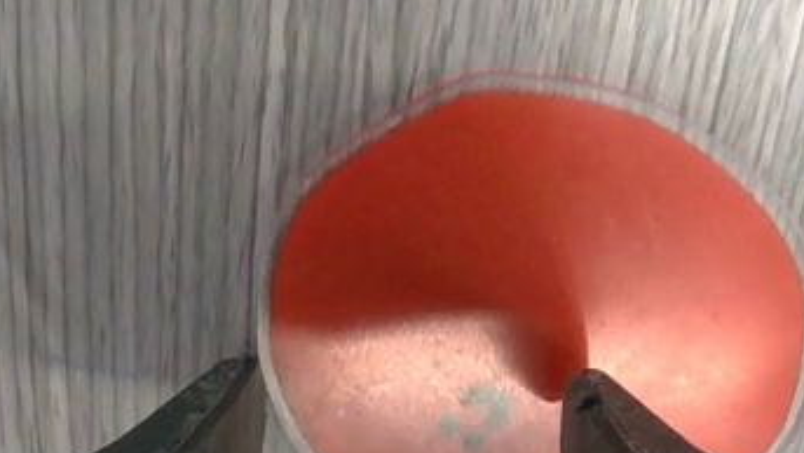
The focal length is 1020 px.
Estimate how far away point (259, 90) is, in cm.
13.1
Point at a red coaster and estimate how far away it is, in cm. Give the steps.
Position in the image: (526, 245)
Endpoints: (303, 443), (755, 200)
Size in the image = √((755 - 303)² + (443 - 200)²) = 513 px
Physical size ≈ 7.6 cm
Depth = focal length × physical size / size in the image = 1020 × 7.6 / 513 = 15.1 cm
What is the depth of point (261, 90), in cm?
13.1
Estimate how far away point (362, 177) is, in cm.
13.6
